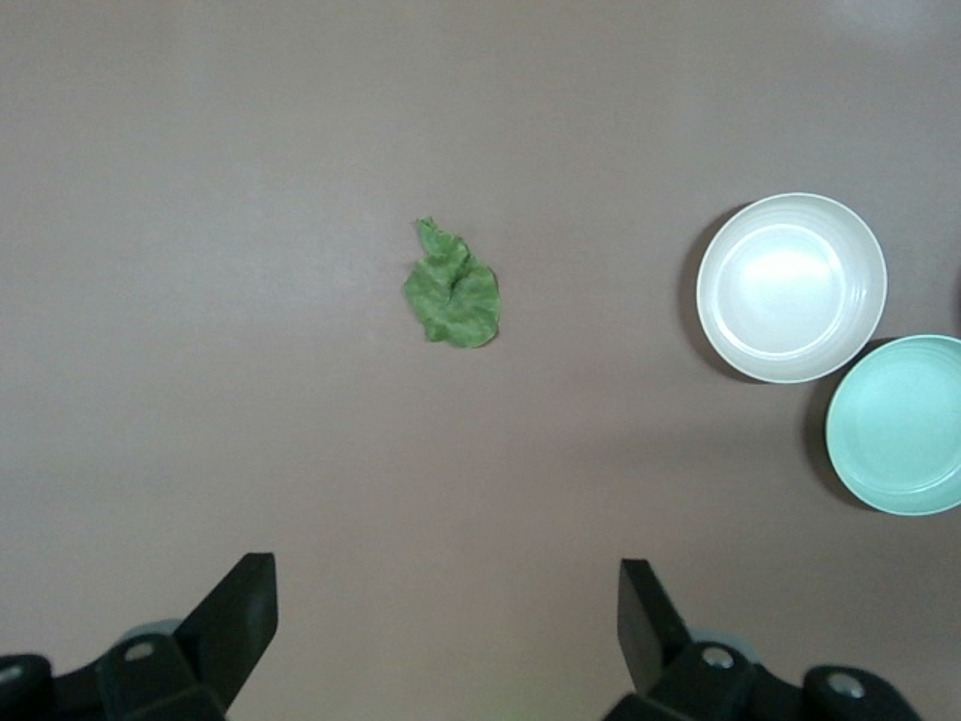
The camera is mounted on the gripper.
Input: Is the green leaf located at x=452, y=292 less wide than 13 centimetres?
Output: yep
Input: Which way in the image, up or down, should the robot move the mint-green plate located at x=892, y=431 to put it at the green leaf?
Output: up
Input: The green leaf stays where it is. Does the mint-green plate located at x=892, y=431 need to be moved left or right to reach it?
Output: left
